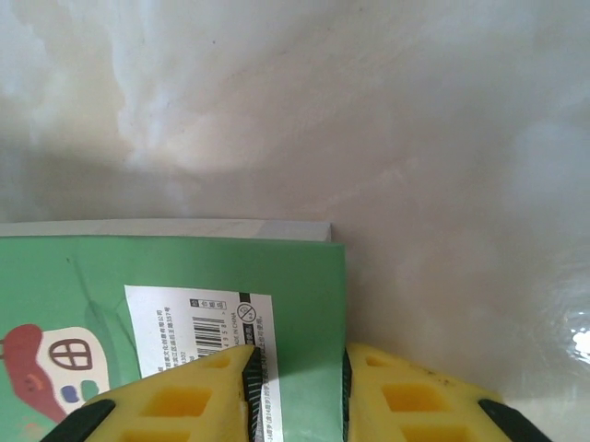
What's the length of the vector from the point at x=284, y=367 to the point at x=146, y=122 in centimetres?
approx. 7.5 cm
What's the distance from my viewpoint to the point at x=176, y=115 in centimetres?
approx. 9.5 cm
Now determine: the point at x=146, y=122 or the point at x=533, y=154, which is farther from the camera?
the point at x=146, y=122
